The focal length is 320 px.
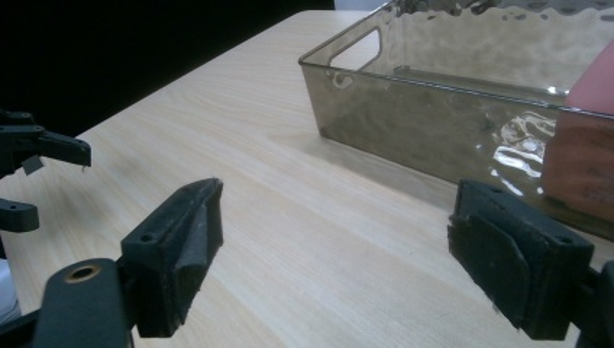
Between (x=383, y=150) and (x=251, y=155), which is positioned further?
(x=251, y=155)

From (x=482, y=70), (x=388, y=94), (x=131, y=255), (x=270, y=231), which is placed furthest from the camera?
(x=482, y=70)

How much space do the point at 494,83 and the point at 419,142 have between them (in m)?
0.15

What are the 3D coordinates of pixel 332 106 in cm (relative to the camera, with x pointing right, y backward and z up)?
(2.1, -26.3, 5.6)

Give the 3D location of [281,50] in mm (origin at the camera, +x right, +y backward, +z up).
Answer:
(-41, -510, 200)

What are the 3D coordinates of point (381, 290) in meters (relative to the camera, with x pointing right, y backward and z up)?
(0.043, -0.181, -0.067)

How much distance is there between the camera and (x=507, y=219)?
7.4cm

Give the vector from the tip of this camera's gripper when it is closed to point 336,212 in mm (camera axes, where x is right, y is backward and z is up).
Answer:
(13, -121, -22)

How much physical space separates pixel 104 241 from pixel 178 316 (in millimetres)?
248

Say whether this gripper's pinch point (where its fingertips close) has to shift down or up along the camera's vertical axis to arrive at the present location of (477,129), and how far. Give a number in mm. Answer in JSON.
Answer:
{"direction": "up", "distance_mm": 32}

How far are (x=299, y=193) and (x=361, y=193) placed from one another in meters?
0.05

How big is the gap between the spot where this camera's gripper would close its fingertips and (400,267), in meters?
0.10

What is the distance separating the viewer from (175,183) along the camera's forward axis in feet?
1.01

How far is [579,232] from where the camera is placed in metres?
0.18

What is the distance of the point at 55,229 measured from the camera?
29.7cm

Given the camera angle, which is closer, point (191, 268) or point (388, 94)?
point (191, 268)

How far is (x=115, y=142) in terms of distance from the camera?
40.3 centimetres

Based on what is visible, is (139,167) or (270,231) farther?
(139,167)

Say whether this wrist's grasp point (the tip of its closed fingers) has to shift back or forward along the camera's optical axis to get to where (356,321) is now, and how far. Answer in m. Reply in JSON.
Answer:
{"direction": "forward", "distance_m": 0.060}

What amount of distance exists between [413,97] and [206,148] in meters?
0.23

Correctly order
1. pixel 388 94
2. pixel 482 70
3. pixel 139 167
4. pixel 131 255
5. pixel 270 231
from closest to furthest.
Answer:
pixel 131 255 < pixel 388 94 < pixel 270 231 < pixel 482 70 < pixel 139 167

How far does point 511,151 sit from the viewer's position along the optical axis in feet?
0.58

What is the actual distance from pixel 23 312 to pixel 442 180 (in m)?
0.32

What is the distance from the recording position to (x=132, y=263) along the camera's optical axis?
64mm

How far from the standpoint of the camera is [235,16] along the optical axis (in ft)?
3.17

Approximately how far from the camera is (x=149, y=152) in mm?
362

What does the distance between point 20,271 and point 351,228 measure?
11.03 inches
